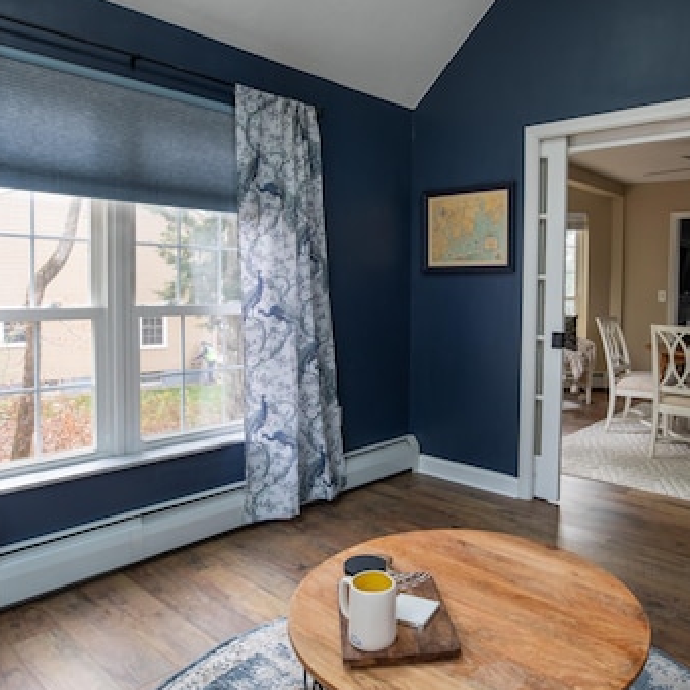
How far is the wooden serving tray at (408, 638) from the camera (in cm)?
125.1
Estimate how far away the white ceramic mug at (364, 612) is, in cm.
123.1
